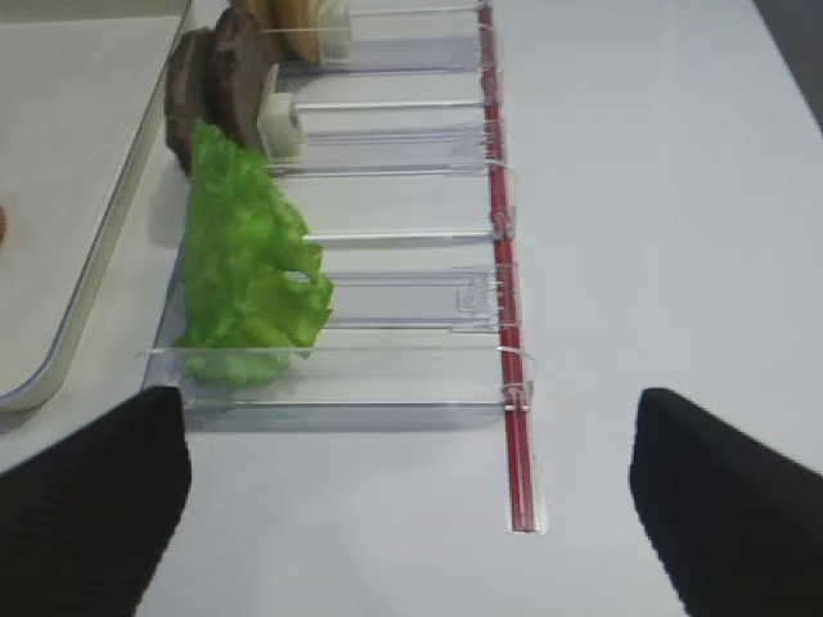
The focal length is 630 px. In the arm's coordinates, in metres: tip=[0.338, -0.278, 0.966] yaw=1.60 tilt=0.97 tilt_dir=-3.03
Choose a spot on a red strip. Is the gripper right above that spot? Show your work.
Red strip: pixel (521, 485)
Spot straight below the gripper: (457, 594)
Offset right in the image: about 0.030 m
Offset up in the image: about 0.044 m
Image right, in the arm's axes = (cos(yaw), sin(yaw)) = (cos(1.60), sin(1.60)) = (-0.029, 1.000)
Image up, in the arm's axes = (-sin(yaw), cos(yaw)) = (-1.000, -0.029)
Move = offset right * image right + offset up * image up = 0.030 * (-0.029, 1.000) + 0.044 * (-1.000, -0.029) = (-0.045, 0.029) m
Goal = tip + move = (0.338, -0.278) + (-0.045, 0.029) = (0.293, -0.249) m
Distance to move = sqrt((-0.045)^2 + 0.029^2) = 0.054 m
Lined up (within 0.02 m)? 0.054 >= 0.02, so no
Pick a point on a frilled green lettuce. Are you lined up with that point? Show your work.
Frilled green lettuce: pixel (259, 292)
Spot straight below the gripper: (457, 594)
Offset right in the image: about -0.084 m
Offset up in the image: about 0.117 m
Image right, in the arm's axes = (cos(yaw), sin(yaw)) = (cos(1.60), sin(1.60)) = (-0.029, 1.000)
Image up, in the arm's axes = (-sin(yaw), cos(yaw)) = (-1.000, -0.029)
Move = offset right * image right + offset up * image up = -0.084 * (-0.029, 1.000) + 0.117 * (-1.000, -0.029) = (-0.115, -0.087) m
Goal = tip + move = (0.338, -0.278) + (-0.115, -0.087) = (0.223, -0.365) m
Distance to move = sqrt((-0.115)^2 + (-0.087)^2) = 0.144 m
Lined up (within 0.02 m)? 0.144 >= 0.02, so no
